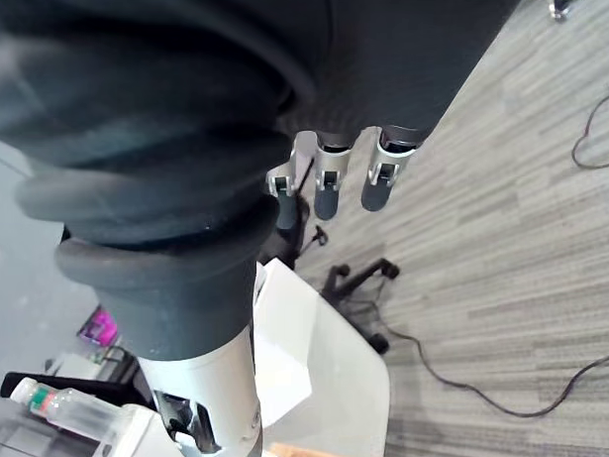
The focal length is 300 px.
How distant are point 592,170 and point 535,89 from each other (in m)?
0.460

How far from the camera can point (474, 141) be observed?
3.829ft

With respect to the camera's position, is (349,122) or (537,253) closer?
(349,122)

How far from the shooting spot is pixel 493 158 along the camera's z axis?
3.411 ft

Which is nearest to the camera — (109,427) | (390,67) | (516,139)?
(390,67)

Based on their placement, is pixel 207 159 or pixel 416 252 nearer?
pixel 207 159

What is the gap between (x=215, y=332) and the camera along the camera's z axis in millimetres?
74

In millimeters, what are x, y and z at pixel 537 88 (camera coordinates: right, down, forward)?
(801, -480, 1059)

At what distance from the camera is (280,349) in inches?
22.67

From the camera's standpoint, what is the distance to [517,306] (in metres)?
0.719

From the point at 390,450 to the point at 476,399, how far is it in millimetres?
261

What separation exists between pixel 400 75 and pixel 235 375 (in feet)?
0.303

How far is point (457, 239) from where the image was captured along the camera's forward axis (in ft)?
3.165

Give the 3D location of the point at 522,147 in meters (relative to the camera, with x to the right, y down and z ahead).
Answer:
(0.688, -0.256, 0.969)

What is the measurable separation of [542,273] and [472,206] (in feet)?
1.074

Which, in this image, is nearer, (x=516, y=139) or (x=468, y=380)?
(x=468, y=380)

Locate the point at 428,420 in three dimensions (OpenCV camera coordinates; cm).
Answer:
(30.7, 47.7, 72.9)

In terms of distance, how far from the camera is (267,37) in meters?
0.048

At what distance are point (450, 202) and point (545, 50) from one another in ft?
2.230

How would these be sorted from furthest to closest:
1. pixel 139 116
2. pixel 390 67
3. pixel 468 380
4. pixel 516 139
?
1. pixel 516 139
2. pixel 468 380
3. pixel 390 67
4. pixel 139 116

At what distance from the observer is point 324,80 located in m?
0.071

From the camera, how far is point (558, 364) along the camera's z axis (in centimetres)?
60.2

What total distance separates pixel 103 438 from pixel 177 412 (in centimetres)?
59.7
